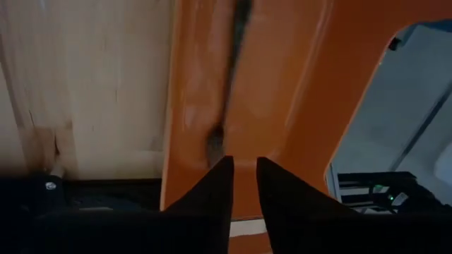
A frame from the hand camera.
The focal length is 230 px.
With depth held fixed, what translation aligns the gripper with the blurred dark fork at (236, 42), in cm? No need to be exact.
left 0 centimeters; up 6 centimeters

